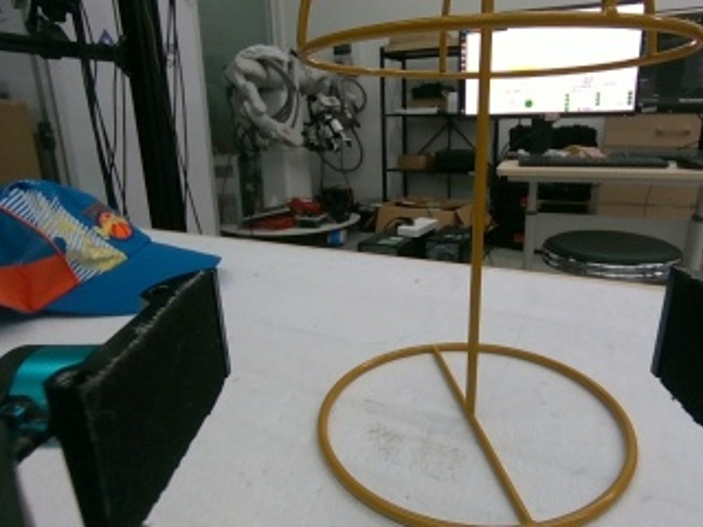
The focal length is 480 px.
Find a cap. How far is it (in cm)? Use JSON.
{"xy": [53, 255], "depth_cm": 39.2}
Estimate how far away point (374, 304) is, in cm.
41.4
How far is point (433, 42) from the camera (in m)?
2.937
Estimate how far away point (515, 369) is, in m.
0.300
